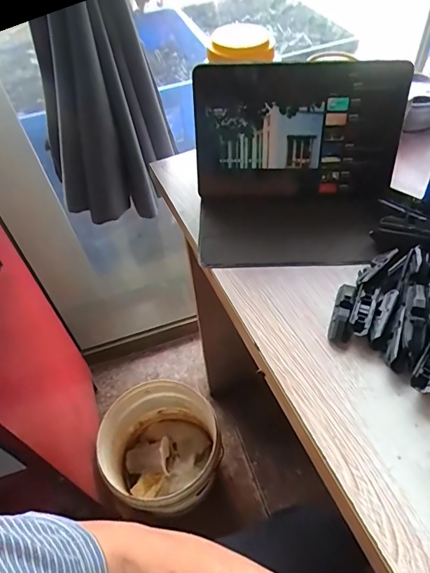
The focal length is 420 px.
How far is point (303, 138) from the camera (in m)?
0.526
